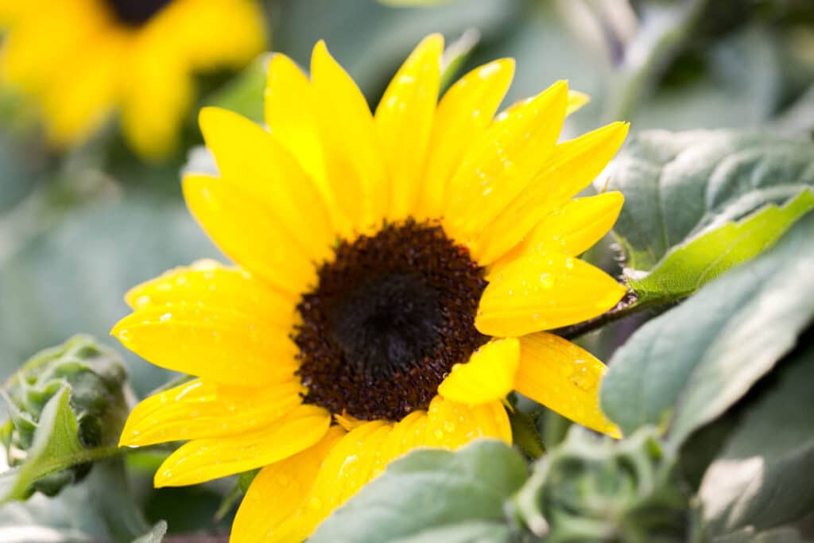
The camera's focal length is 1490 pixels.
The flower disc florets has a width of 4.4 cm.
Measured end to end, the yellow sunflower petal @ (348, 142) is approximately 3.8 cm.
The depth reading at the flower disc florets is 32.3 cm.
